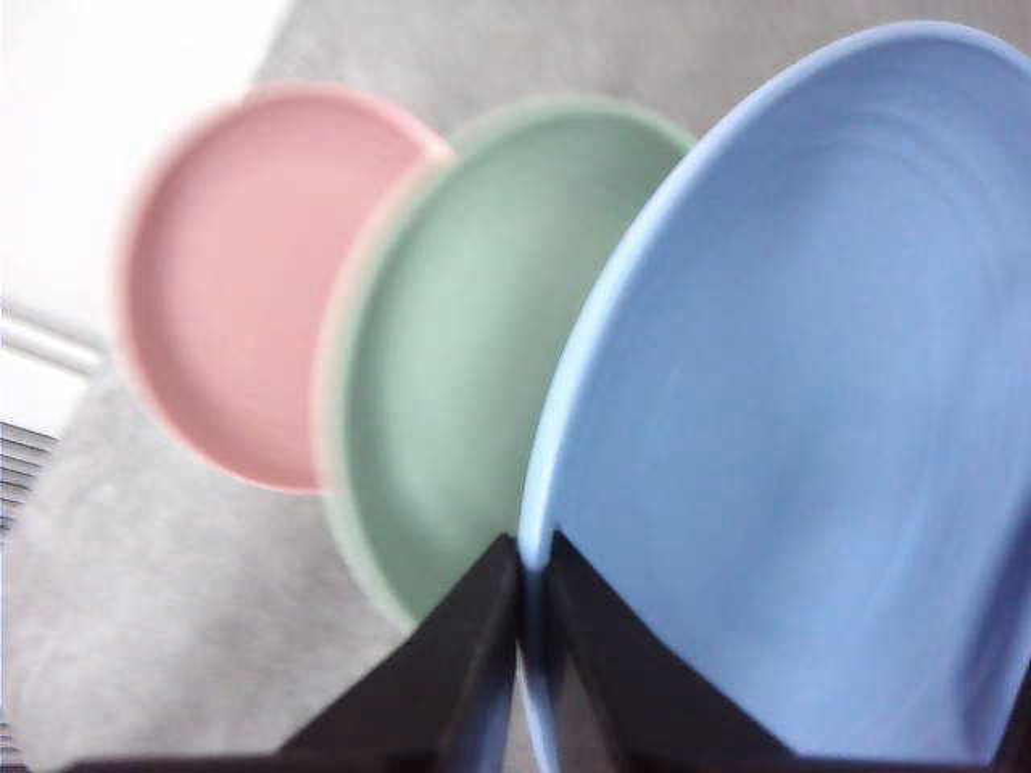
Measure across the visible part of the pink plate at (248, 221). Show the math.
True size ≈ 18.0 cm
Opposite edges: (188, 444), (331, 87)
Apparent size = √((331 - 188)² + (444 - 87)²) = 385 px
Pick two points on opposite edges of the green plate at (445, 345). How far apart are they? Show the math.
True size ≈ 16.2 cm
Opposite edges: (354, 575), (572, 97)
Apparent size = √((572 - 354)² + (575 - 97)²) = 525 px
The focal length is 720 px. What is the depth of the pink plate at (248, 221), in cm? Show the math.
Distance = focal length × true size / apparent size = 720 × 18.0 / 385 = 33.7 cm
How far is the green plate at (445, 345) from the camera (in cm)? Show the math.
Distance = focal length × true size / apparent size = 720 × 16.2 / 525 = 22.2 cm
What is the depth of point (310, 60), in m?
0.728
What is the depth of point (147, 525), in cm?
59.4
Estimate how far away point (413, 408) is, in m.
0.231
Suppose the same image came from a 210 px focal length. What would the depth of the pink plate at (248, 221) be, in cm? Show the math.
Distance = focal length × true size / apparent size = 210 × 18.0 / 385 = 9.8 cm
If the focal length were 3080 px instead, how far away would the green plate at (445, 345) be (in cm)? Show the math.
Distance = focal length × true size / apparent size = 3080 × 16.2 / 525 = 95.0 cm
